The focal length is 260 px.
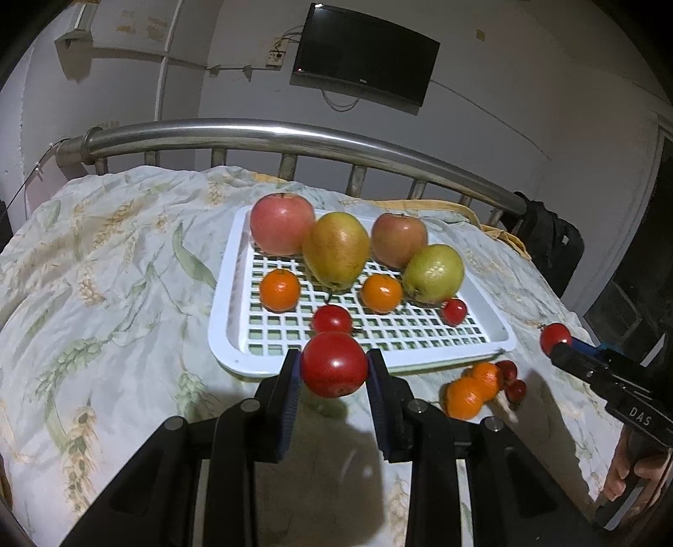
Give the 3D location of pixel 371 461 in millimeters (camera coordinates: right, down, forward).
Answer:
(27, 119, 150)

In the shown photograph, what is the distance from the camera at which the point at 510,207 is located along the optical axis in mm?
565

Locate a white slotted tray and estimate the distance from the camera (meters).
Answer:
[223, 295], 0.197 meters

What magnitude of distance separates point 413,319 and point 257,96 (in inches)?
57.35

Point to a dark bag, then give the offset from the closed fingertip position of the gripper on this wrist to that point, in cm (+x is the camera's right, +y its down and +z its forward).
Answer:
(551, 240), offset (71.8, -19.7, 48.0)

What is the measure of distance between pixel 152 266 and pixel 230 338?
146 mm

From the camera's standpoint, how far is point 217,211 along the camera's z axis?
1.109ft

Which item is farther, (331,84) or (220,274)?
(331,84)

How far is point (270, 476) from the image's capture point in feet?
0.42

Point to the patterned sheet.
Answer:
[105,274]

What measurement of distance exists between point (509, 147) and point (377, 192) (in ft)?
3.87

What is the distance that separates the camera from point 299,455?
0.472 ft

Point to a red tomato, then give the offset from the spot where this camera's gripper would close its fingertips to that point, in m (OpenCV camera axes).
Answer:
(335, 364), offset (0.001, -0.004, -0.027)

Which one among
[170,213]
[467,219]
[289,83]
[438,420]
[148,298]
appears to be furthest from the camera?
[289,83]

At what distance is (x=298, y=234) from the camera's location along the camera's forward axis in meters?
0.26

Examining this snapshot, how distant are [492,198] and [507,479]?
68.2 cm

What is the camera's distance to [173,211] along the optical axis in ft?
1.02

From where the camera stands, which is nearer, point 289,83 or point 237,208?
point 237,208

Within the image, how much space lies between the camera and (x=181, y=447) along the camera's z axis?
0.185 feet

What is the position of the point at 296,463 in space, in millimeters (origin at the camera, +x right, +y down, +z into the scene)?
(-23, 112, 139)

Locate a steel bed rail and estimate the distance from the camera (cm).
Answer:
[295,131], 39.5 cm

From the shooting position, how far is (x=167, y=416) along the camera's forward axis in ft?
0.44
